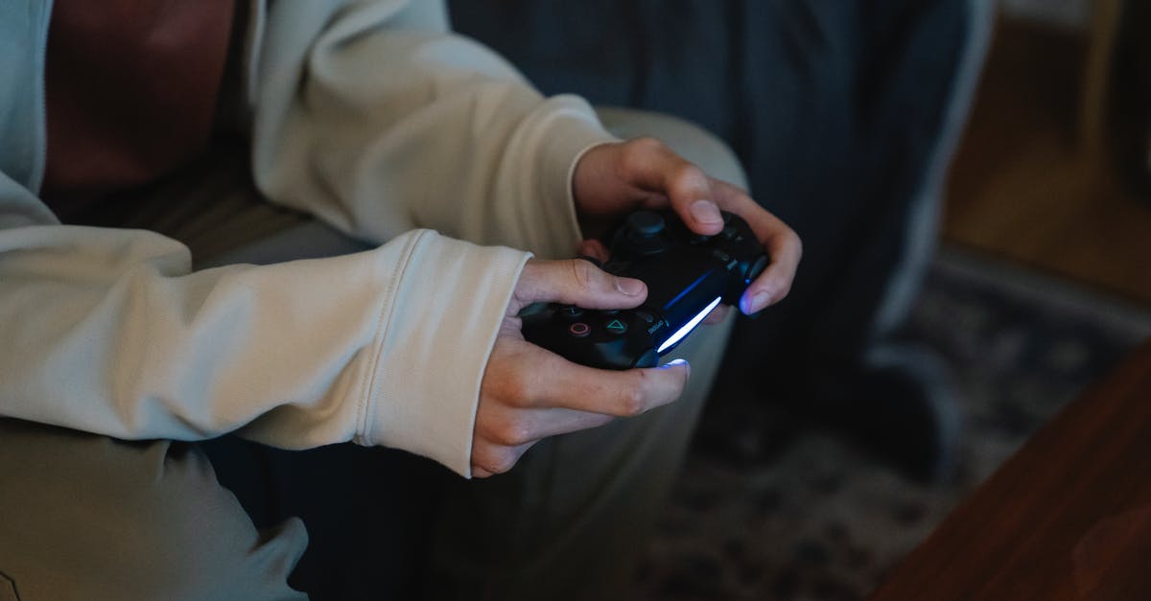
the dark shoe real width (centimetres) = 10
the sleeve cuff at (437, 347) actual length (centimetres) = 10
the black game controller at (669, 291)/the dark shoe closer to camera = black game controller
